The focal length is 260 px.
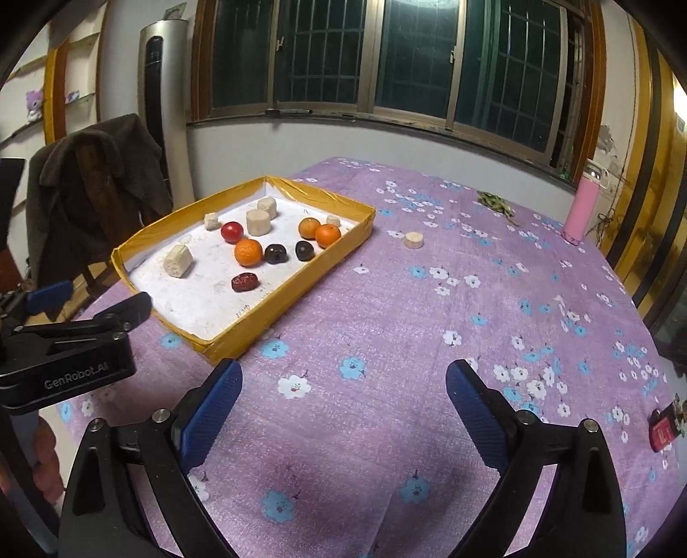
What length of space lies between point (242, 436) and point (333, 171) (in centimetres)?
62.5

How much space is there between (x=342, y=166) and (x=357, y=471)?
69.8 cm

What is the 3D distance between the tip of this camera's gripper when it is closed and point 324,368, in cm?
9.2

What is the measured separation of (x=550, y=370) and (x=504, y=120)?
151.1 centimetres

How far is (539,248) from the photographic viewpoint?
1.458 feet

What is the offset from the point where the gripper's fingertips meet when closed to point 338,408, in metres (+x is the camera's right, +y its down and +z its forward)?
(-0.004, 0.057, 0.057)

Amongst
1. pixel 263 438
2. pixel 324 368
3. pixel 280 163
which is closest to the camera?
pixel 263 438

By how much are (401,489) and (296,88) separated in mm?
1964

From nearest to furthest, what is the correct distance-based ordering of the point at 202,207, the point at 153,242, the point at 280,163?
the point at 153,242, the point at 202,207, the point at 280,163

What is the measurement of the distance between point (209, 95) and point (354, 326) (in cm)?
215.1

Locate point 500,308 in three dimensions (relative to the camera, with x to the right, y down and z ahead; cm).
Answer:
(20.0, 2.8, 28.8)

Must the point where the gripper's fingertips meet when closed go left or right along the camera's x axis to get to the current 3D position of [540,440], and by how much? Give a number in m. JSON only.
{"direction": "right", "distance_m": 0.056}

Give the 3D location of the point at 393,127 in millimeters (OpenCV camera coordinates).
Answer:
(274, -838, 1192)

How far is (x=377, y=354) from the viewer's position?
23.0cm

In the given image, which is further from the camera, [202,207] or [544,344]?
[202,207]

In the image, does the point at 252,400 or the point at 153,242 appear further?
the point at 153,242

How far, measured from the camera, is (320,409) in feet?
0.604

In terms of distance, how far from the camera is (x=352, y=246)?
1.133 ft

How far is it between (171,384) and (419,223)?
43.8cm

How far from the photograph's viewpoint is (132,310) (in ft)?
0.380

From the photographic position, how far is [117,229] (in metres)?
0.683

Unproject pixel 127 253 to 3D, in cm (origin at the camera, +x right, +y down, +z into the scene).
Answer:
(-27.5, -4.2, 25.5)

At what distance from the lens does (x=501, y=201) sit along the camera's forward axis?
58.7 cm

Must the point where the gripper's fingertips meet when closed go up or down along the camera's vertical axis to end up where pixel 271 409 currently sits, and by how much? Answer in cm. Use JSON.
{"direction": "down", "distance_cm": 5.7}

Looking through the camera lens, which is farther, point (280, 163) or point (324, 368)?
point (280, 163)

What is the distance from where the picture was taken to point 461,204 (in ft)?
1.855

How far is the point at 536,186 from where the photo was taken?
1.054 meters
